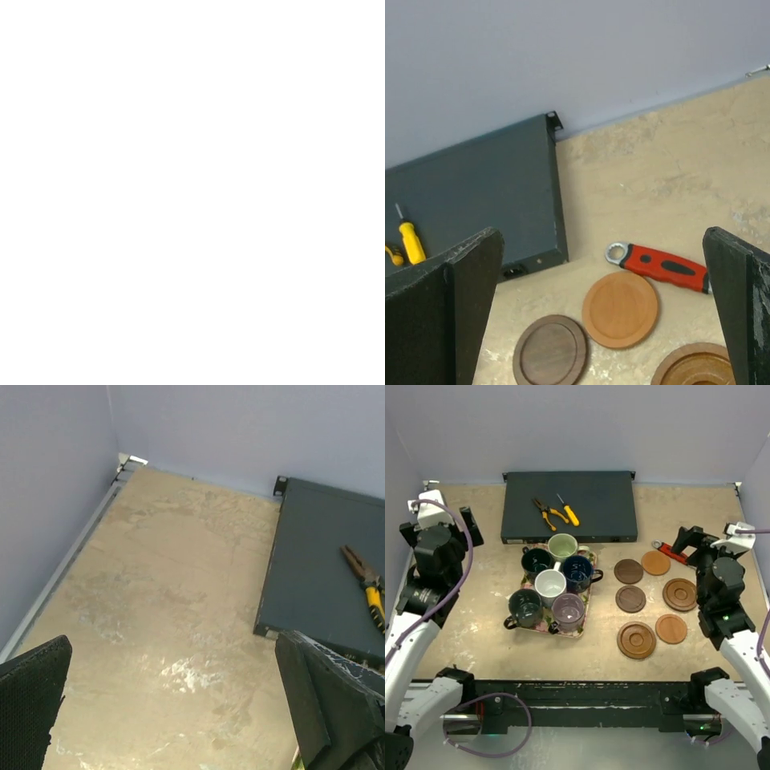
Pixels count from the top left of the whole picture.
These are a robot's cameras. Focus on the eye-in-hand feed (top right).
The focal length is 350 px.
1. Width of the tan coaster at [620, 309] please.
[A] 8 inches
[B] 5 inches
[C] 4 inches
[C]
2. Compute the depth of the tan coaster at [620, 309] in camera coordinates.
[A] 16 inches
[B] 8 inches
[A]
